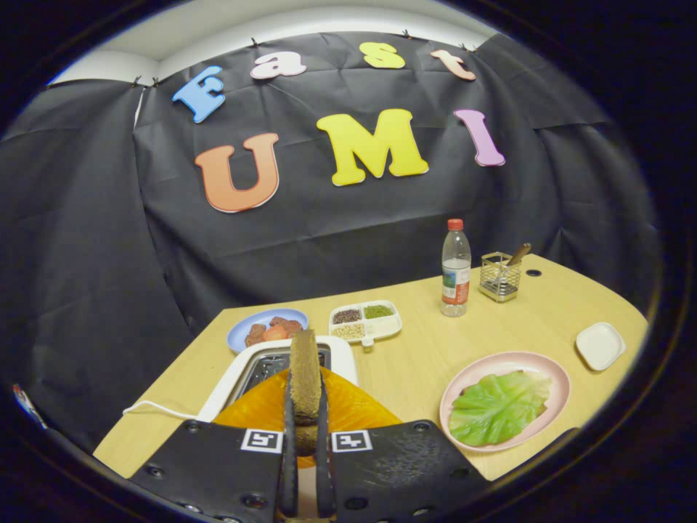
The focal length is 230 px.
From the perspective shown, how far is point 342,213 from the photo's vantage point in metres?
0.782

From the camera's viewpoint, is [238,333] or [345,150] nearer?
[238,333]

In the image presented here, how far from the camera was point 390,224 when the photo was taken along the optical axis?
806 mm

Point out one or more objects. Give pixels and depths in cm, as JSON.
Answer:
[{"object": "light wooden table", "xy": [425, 349], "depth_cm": 39.4}, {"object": "black cloth wall", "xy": [308, 218], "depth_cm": 77.2}]

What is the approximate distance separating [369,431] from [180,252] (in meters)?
0.912

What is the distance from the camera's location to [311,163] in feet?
2.405

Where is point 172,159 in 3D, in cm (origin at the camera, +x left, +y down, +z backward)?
(65.4, -46.5, -62.0)

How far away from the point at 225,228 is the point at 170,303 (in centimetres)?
39.8

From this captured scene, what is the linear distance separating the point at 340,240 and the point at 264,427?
75.3 cm

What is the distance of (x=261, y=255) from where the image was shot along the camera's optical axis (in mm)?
775

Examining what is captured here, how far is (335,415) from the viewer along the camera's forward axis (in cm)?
7.9

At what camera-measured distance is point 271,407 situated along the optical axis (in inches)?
3.22

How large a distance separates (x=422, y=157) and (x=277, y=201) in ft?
1.853

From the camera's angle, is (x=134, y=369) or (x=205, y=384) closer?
(x=205, y=384)

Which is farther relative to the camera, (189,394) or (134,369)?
(134,369)

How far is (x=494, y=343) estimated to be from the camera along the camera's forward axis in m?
0.343

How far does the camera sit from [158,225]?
2.135 ft

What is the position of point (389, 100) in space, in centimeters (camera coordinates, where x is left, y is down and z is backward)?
(-19.3, -71.7, -68.9)
